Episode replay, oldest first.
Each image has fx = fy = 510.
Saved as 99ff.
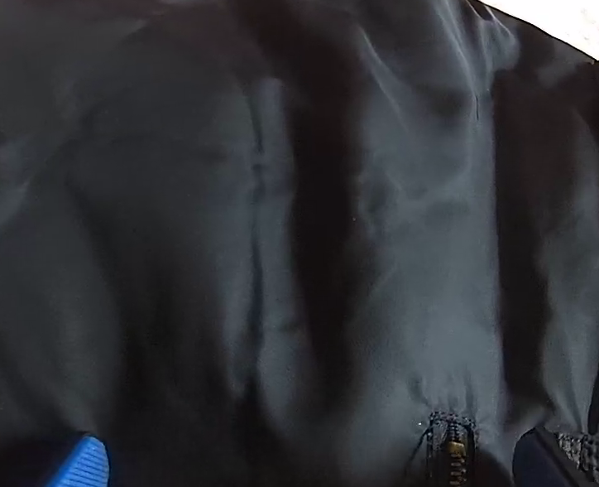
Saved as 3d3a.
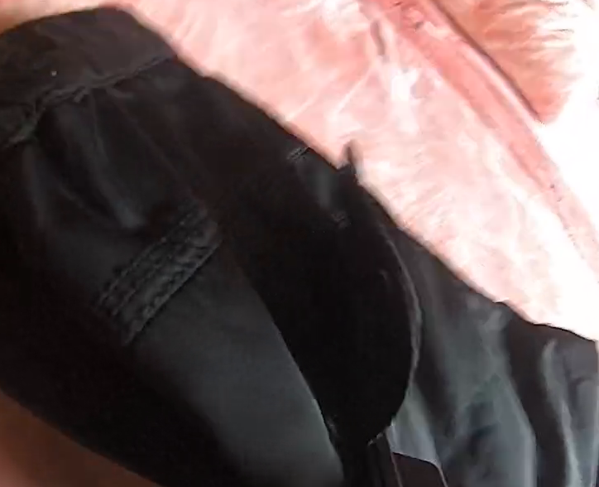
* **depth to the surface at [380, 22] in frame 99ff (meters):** 0.18
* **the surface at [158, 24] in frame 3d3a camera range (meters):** 0.26
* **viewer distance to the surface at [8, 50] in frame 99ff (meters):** 0.16
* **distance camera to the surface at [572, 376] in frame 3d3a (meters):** 0.26
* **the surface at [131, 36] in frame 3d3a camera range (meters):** 0.18
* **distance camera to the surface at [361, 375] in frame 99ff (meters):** 0.12
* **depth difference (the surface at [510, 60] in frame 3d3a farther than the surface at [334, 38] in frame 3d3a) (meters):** 0.22
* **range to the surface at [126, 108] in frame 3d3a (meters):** 0.16
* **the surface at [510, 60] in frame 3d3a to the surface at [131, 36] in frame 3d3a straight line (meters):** 0.56
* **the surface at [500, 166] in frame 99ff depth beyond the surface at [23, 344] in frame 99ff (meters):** 0.05
